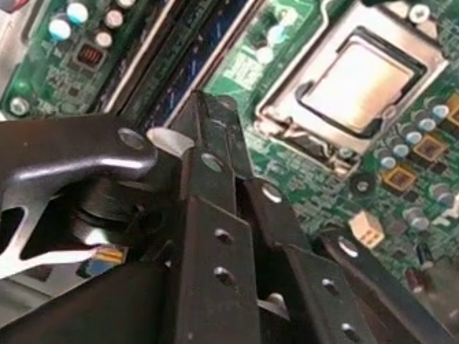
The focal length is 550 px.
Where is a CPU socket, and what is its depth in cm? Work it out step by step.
Pixel: (365, 69)
Edges: (293, 147), (407, 21)
Size in the image = √((407 − 293)² + (147 − 21)²) = 170 px
Physical size ≈ 6.7 cm
Depth = focal length × physical size ÷ size in the image = 550 × 6.7 ÷ 170 = 21.7 cm
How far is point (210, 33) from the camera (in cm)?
19.2
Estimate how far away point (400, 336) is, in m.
0.103
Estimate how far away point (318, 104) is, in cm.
21.7
